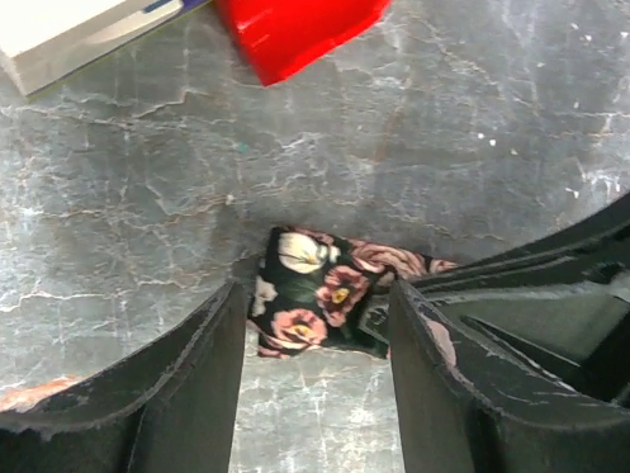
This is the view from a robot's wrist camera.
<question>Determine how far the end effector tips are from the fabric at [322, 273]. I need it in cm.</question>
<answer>From the end effector fingertips to the fabric at [322, 273] it is 3.1 centimetres.</answer>
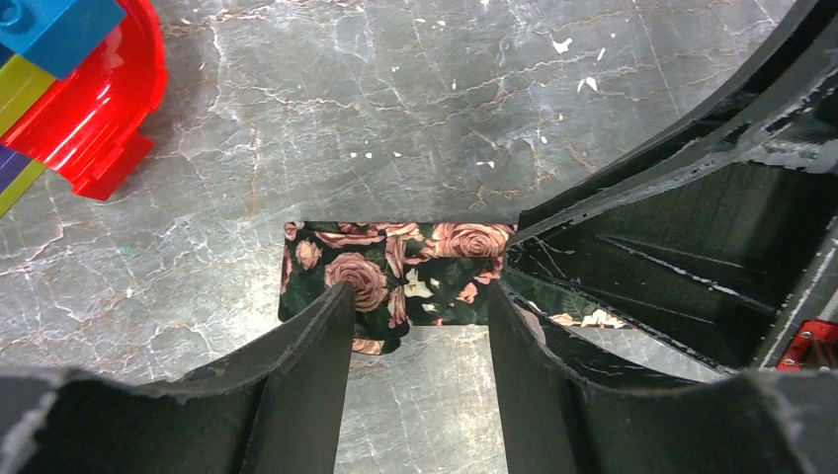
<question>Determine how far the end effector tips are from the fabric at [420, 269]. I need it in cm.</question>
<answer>From the end effector fingertips to the fabric at [420, 269] it is 4.9 centimetres.</answer>
